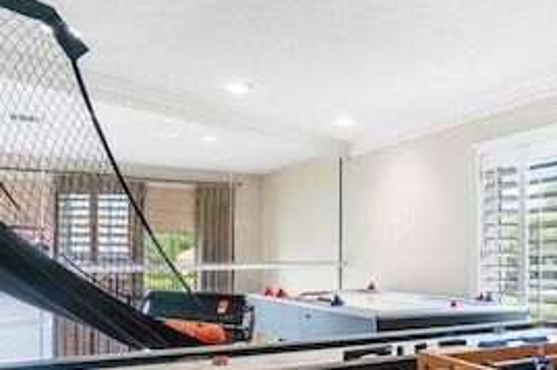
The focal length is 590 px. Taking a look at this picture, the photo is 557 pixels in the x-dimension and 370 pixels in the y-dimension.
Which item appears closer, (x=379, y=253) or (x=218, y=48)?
(x=218, y=48)

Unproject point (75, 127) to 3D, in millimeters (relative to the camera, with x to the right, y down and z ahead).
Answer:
(-1237, -352, 4313)

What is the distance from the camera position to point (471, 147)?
4047 millimetres

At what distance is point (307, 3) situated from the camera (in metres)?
2.79

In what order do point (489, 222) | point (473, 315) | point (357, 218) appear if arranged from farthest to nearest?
point (357, 218), point (489, 222), point (473, 315)

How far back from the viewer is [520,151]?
3.59 metres

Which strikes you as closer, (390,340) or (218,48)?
(390,340)

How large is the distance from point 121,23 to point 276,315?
94.2 inches

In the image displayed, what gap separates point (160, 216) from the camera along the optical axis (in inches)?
210

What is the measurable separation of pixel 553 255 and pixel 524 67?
3.74 feet

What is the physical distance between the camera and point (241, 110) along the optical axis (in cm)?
488

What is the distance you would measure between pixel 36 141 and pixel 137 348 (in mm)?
2112

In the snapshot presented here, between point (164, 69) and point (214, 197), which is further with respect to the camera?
point (214, 197)

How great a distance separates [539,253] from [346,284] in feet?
8.44

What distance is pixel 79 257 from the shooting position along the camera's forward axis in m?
4.66

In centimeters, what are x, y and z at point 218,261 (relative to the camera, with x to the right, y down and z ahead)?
(-49, 70, 553)

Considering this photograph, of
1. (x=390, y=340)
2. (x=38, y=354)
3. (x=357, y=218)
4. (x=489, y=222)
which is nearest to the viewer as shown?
(x=390, y=340)

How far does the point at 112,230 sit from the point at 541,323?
126 inches

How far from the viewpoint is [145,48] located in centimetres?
361

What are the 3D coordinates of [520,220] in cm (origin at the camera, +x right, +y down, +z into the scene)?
(155, 22, 354)

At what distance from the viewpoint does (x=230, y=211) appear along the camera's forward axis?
5.77 meters

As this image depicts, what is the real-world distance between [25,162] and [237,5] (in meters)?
2.13

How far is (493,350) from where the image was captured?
1665 millimetres
